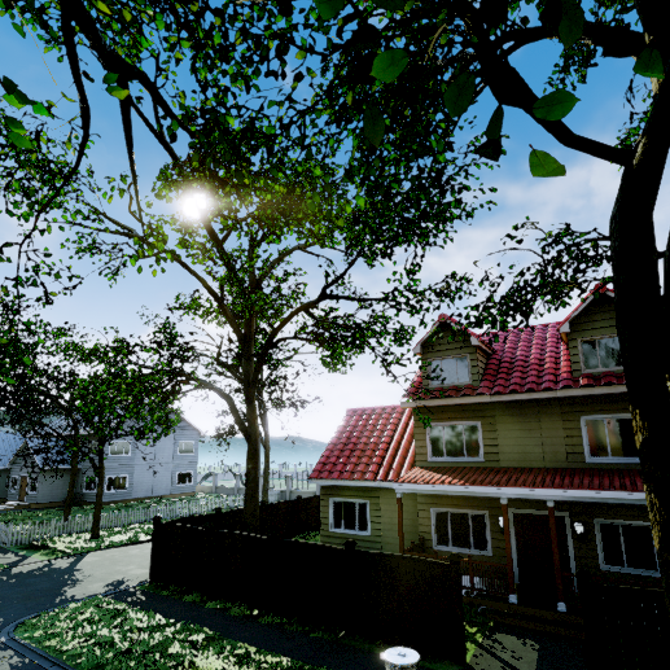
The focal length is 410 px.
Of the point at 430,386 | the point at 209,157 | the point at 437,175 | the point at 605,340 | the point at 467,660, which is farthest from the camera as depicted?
the point at 430,386

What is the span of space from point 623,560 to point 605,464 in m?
2.64

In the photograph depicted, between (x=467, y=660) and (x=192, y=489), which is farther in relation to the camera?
(x=192, y=489)

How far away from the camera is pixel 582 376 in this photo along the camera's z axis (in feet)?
41.9

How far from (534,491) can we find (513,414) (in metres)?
3.14

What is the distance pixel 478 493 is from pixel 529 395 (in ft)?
11.7

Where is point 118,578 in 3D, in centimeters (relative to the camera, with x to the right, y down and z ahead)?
(-834, 945, 1538)

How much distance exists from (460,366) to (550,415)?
11.0 feet

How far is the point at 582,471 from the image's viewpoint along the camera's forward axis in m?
12.0

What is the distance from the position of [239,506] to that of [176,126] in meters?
33.6

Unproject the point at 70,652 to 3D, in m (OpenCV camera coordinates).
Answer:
(-6.46, 7.80, 9.62)

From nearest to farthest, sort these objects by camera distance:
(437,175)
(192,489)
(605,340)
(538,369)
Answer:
(437,175) < (605,340) < (538,369) < (192,489)

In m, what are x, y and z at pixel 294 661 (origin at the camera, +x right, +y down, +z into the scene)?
(-0.88, 7.26, 8.70)

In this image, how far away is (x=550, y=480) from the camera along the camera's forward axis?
11.6 m

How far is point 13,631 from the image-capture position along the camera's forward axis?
10812mm

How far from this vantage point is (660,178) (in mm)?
5573

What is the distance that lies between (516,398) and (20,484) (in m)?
42.1

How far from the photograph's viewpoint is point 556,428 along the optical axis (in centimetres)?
1296

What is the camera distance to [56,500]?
3468cm

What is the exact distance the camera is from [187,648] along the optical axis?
30.3 ft

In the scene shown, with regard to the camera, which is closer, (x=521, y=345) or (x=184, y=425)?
(x=521, y=345)

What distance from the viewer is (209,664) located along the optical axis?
28.6 ft

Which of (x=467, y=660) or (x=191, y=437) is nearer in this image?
(x=467, y=660)
